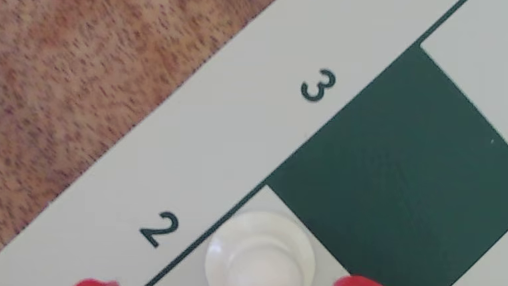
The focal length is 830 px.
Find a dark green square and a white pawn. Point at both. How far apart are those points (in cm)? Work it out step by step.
Dark green square: at (404, 179), depth: about 14.2 cm
White pawn: at (258, 266), depth: about 13.3 cm
Difference across the image: about 2.9 cm
Depth difference = 14.2 - 13.3 = 0.9 cm
Total distance = sqrt(difference across the image^2 + depth difference^2) = sqrt(2.9^2 + 0.9^2) = 3.0 cm
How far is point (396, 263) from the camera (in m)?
0.142
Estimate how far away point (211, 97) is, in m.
0.142
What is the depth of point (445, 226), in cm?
14.2
